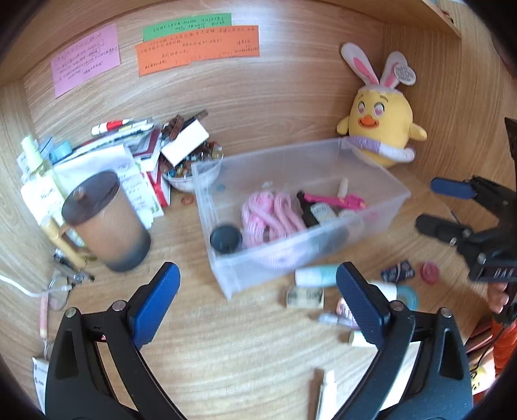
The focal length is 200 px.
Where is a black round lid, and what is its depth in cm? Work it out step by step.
Location: (225, 238)
Opposite edges: (210, 244), (241, 234)
Span in the image = sqrt((241 - 210)^2 + (244 - 234)^2) = 33 px
Real span: about 2.5 cm
Distance = focal length * real span / span in the image = 200 * 2.5 / 33 = 15.2 cm
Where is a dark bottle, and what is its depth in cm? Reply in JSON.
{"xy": [315, 212], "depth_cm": 23.0}
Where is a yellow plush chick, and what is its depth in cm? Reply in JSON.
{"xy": [378, 128], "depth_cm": 30.1}
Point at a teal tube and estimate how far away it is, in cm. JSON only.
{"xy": [318, 277], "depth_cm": 20.1}
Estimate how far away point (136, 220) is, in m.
0.220
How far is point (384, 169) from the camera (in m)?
0.242
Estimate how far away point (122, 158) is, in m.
0.194
